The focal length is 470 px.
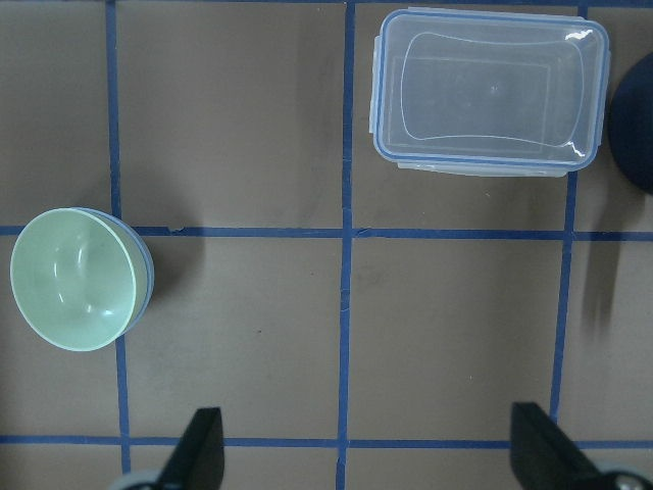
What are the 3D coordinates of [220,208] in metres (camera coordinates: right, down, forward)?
(-0.119, -0.035, 0.501)

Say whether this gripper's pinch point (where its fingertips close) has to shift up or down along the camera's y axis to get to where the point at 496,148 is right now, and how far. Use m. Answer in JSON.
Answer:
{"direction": "up", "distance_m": 0.145}

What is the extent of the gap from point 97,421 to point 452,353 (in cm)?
40.5

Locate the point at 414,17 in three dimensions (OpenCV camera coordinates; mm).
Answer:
(70, -191, 402)

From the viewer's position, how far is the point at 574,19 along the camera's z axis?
15.96 inches

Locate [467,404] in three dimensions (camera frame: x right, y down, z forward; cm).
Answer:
(15.1, 18.3, 52.8)

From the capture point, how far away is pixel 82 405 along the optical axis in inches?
20.77

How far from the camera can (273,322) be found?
0.516 meters

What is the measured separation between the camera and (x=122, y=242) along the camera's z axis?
1.405 ft

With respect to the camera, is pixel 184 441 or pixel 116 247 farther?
pixel 116 247

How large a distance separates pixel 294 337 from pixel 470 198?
242 mm

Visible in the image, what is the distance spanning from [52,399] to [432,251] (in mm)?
453

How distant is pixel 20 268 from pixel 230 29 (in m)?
0.316

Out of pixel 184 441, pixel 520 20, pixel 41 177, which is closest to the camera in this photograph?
pixel 184 441

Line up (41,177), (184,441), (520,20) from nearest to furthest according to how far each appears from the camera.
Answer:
(184,441), (520,20), (41,177)

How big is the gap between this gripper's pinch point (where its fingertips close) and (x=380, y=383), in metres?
0.380

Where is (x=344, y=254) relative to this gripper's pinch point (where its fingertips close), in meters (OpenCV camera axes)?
(0.002, -0.046, 0.348)

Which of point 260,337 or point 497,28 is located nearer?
point 497,28

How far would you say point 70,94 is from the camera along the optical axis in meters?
0.485

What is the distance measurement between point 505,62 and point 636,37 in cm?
17.3

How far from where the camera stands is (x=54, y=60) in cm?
48.0

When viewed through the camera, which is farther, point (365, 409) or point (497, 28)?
point (365, 409)

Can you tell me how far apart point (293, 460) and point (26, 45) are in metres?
0.527

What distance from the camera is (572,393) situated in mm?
527

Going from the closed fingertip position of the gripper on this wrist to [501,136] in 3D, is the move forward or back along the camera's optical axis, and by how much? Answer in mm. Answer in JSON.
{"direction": "forward", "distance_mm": 270}

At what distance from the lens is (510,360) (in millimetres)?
522

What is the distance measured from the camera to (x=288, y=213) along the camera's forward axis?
19.75 inches
